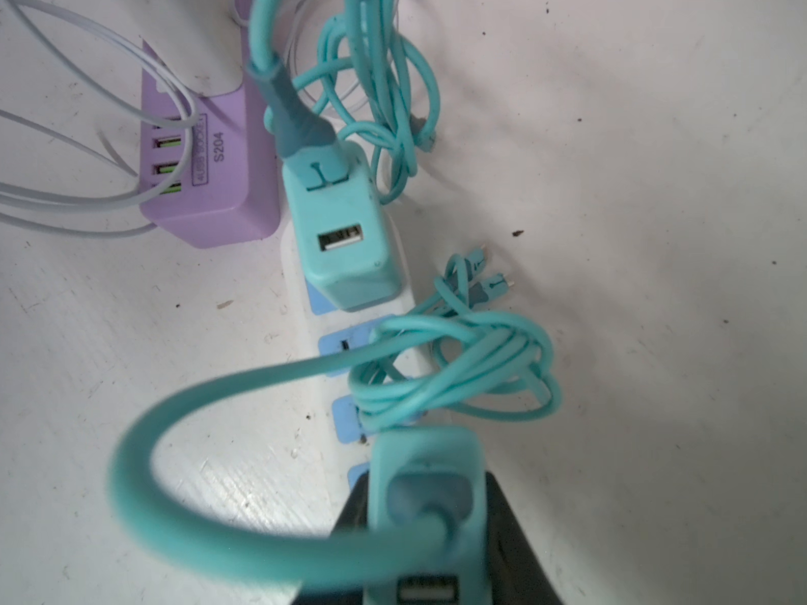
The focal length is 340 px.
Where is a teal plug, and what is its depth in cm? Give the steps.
Position in the image: (344, 243)
Edge pixels: (297, 242), (383, 214)
Span in pixels = √((383 - 297)² + (242 - 214)²) = 90 px
Actual span ≈ 2.6 cm
Depth = focal length · actual span / span in pixels = 340 · 2.6 / 90 = 9.8 cm
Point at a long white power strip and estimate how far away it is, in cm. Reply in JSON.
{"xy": [334, 330], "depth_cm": 13.3}
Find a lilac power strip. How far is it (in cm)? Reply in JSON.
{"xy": [216, 209], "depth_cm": 14.3}
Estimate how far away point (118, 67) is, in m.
0.188
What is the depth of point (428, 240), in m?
0.167
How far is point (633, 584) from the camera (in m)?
0.140
